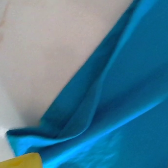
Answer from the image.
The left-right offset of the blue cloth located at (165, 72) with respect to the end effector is 6.4 centimetres right.
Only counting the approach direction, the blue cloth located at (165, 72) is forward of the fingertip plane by 12.0 centimetres.
